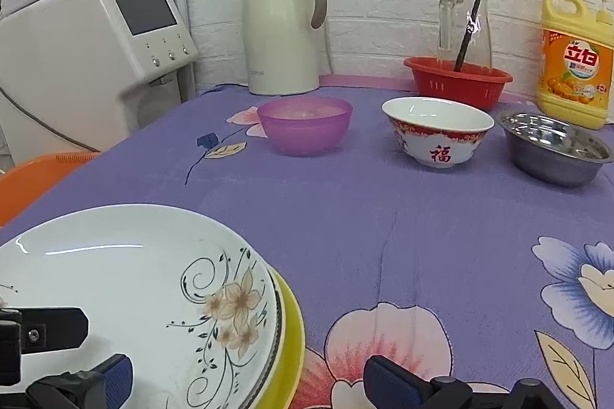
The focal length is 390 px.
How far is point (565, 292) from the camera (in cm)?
18.7
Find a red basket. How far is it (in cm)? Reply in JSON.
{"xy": [458, 78], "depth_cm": 45.4}
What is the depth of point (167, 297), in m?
0.181
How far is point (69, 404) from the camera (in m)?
0.074
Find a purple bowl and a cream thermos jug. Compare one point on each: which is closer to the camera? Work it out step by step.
Purple bowl: at (304, 123), depth ~ 34.9 cm
Cream thermos jug: at (280, 22), depth ~ 54.8 cm
Depths: 34.9 < 54.8
Answer: purple bowl
